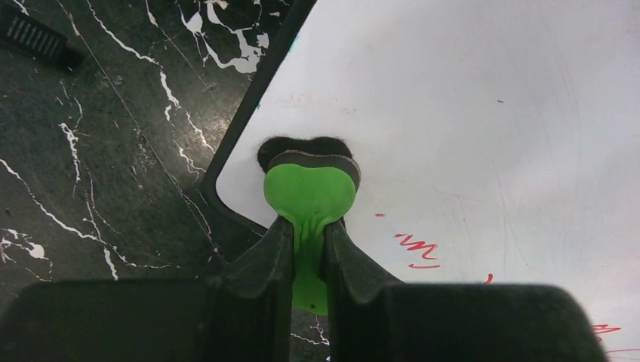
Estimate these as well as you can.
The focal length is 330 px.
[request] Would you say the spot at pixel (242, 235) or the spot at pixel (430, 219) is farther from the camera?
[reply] the spot at pixel (242, 235)
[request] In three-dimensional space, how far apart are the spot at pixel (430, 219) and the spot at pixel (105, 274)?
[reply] 156 mm
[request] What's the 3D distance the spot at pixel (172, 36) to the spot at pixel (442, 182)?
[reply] 144 mm
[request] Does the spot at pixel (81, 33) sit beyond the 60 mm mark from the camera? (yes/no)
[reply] yes
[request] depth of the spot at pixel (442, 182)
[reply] 133 mm
